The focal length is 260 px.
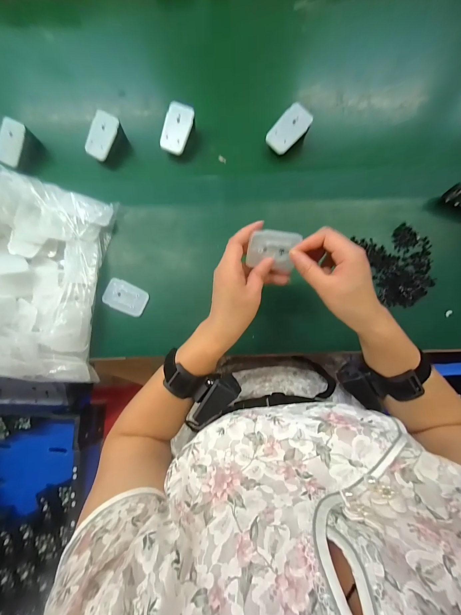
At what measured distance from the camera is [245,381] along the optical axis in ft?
1.398

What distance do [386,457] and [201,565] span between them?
154 mm

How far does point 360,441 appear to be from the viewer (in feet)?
0.707

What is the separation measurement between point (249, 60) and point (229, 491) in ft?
2.712

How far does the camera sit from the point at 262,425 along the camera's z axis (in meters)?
0.243

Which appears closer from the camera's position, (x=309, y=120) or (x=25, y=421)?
(x=309, y=120)

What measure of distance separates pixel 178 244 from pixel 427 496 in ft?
1.327

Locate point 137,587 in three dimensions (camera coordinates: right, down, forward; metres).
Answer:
(-0.056, 0.169, 0.157)

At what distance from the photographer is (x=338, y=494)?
186 mm

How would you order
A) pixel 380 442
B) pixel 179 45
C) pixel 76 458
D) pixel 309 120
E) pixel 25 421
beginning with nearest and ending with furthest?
pixel 380 442 → pixel 309 120 → pixel 76 458 → pixel 25 421 → pixel 179 45

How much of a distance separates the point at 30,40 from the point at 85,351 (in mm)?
637

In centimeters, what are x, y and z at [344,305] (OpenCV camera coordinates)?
(12.3, -0.2, 28.0)

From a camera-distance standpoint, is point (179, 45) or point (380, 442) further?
point (179, 45)

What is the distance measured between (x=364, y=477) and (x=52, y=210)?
49.2 centimetres

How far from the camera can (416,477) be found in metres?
0.203

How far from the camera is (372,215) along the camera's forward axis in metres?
0.423

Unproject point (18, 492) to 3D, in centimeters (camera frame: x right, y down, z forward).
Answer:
(-43.6, 38.2, 53.5)

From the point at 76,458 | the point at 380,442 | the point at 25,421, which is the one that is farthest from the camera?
the point at 25,421

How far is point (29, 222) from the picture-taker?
1.224 ft

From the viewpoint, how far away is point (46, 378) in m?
0.378

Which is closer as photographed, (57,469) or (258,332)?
(258,332)

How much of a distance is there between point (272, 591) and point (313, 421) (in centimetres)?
12.1

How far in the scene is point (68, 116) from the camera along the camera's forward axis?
17.91 inches
